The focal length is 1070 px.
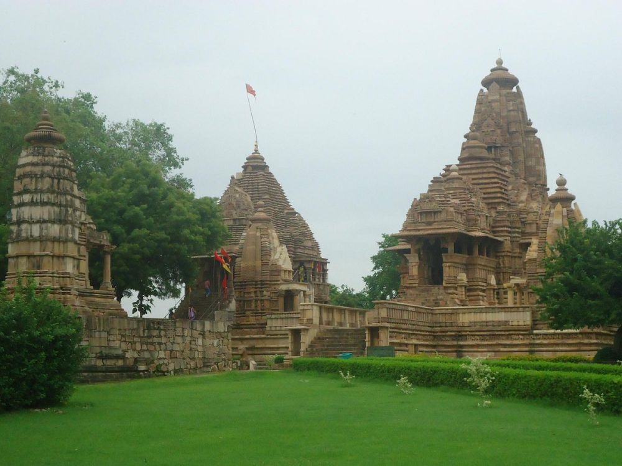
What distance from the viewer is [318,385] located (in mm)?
24656

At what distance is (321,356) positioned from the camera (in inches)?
1390

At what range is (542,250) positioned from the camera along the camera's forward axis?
42094 mm

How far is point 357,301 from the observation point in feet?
233

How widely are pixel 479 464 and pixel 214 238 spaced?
33.8 meters

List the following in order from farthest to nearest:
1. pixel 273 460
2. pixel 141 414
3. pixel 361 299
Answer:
1. pixel 361 299
2. pixel 141 414
3. pixel 273 460

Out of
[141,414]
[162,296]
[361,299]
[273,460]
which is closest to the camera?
[273,460]

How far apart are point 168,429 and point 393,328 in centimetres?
1969

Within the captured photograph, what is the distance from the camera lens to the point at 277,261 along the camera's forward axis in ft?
157

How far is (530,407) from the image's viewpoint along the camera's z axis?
63.1 ft

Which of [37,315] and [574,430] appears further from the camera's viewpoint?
[37,315]

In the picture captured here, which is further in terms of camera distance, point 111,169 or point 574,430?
point 111,169

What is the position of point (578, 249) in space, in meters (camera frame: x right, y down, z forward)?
(7.68, 0.47, 30.83)

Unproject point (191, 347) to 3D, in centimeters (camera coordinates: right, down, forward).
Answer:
(-356, 341, 3189)

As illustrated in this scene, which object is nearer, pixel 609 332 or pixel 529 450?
pixel 529 450

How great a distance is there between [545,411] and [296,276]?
39.5m

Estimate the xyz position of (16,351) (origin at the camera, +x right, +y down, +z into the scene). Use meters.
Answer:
(-5.51, 2.22, 20.06)

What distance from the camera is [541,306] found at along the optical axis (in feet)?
115

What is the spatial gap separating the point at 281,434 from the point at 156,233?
26068 mm

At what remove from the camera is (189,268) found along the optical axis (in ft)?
142

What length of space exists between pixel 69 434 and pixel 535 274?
90.8 ft

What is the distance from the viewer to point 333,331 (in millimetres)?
36906

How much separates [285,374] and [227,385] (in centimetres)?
343
